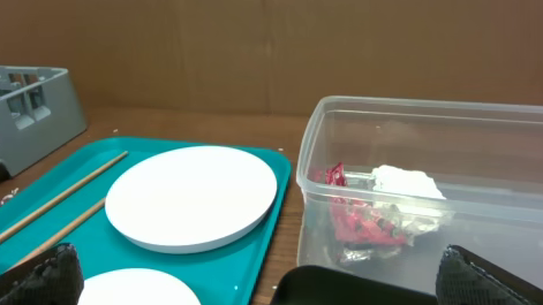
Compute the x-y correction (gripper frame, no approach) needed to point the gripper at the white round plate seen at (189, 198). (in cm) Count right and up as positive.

[-7.8, -17.6]

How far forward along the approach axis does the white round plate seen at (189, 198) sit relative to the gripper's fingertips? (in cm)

27.7

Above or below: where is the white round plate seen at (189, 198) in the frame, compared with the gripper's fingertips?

above

